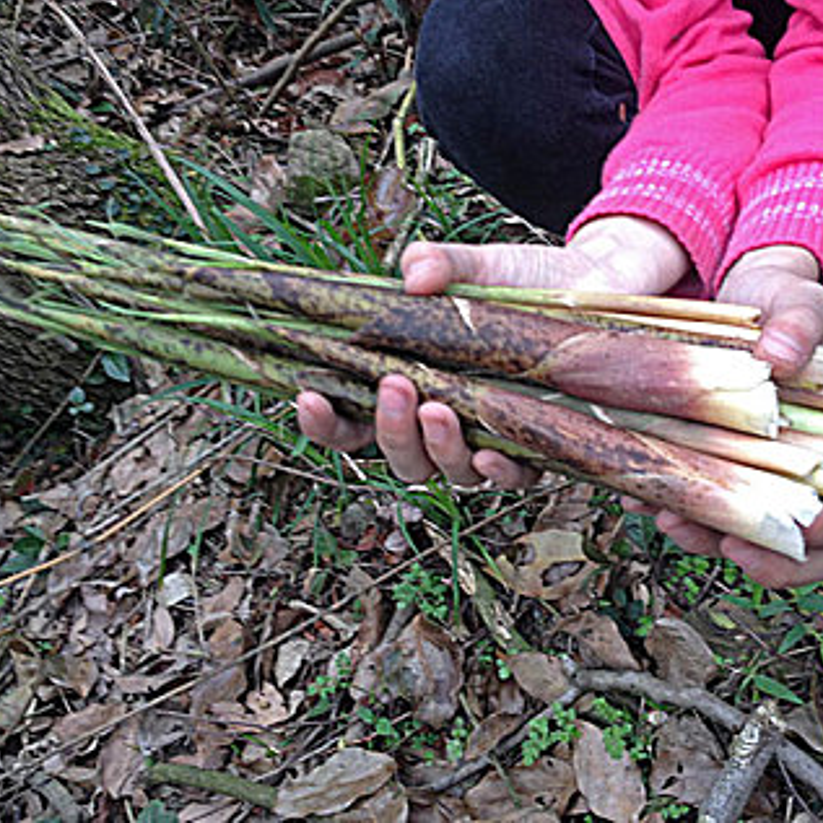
Question: Measure how far the jacket cuff at column 671, row 203 and the point at column 484, row 84 are from each other. A rough figure will do. Write numbers in words.
Answer: Nineteen centimetres

Question: Between the point at column 473, row 460 and the point at column 141, row 621, which is at greater depth?
Answer: The point at column 141, row 621

Question: How long would a straight line from the point at column 343, row 341 to the point at column 141, row 621 be? A rough figure will do. Write numbers in words.
Answer: Thirty-nine centimetres

Question: Next: the point at column 484, row 84 or the jacket cuff at column 671, row 203, which is closer to the camera?
Answer: The jacket cuff at column 671, row 203

Question: camera to the point at column 343, row 341 distance pls
A rough figure will do. Write numbers in words.
Answer: Sixty-eight centimetres

